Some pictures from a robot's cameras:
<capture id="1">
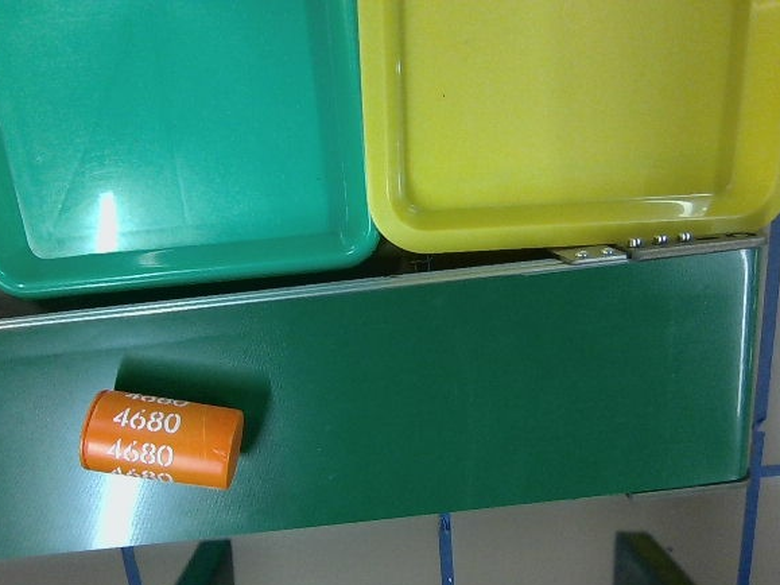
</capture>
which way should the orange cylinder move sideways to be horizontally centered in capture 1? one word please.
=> right
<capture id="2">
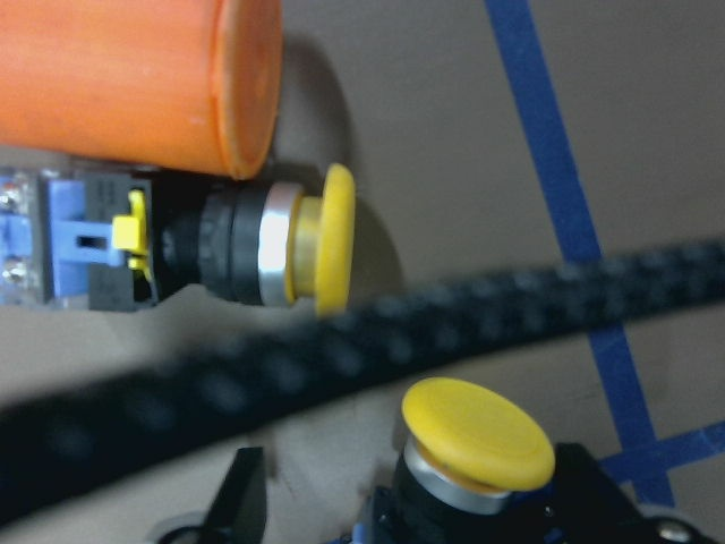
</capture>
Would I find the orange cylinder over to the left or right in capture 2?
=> left
